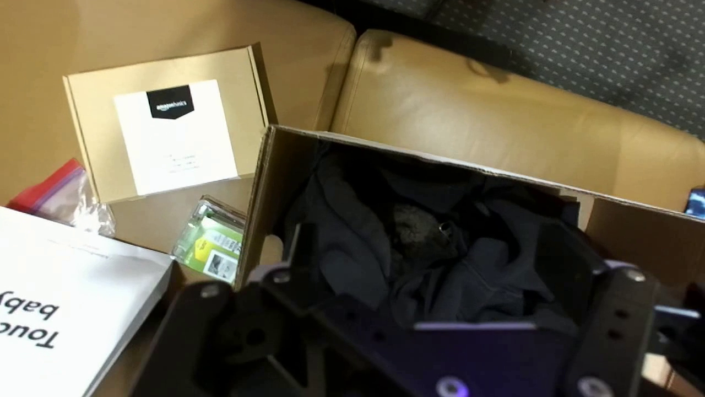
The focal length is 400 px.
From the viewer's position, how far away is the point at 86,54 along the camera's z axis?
21.28 inches

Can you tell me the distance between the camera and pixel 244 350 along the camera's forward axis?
11.4cm

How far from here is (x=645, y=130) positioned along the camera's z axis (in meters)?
0.62

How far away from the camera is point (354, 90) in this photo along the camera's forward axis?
1.944 ft

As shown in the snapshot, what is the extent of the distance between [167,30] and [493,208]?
48.2cm

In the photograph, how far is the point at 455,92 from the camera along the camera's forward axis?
0.59 meters

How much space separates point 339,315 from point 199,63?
51.4cm

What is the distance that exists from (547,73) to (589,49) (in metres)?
0.14

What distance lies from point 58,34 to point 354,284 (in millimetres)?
525

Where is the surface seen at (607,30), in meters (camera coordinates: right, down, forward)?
(0.679, -0.453, 1.085)

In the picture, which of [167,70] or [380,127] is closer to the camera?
[167,70]

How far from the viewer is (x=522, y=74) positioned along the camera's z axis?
41.85 inches

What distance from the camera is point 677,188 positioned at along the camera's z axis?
0.62 m

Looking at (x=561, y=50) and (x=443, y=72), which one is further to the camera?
(x=561, y=50)

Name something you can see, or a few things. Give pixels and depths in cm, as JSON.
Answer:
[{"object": "green packet", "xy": [215, 243], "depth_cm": 54.6}, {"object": "cloth", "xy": [353, 247], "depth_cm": 33.8}]

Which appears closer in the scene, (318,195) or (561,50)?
(318,195)

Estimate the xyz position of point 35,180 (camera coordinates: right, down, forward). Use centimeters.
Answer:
(-42.9, -2.5, 54.4)

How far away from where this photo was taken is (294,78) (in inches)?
22.56
